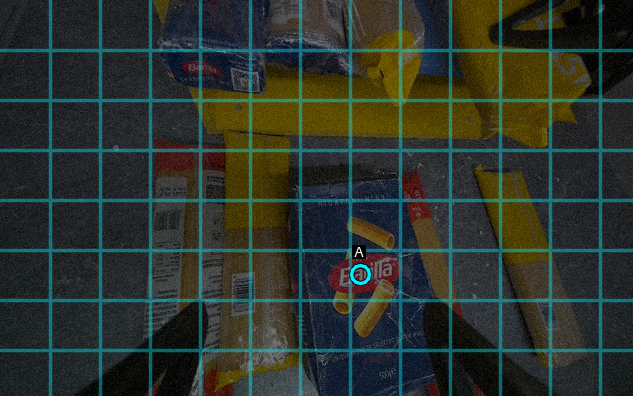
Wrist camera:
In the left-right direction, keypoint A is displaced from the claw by 5.0 cm to the right.
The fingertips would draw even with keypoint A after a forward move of 11.6 cm.
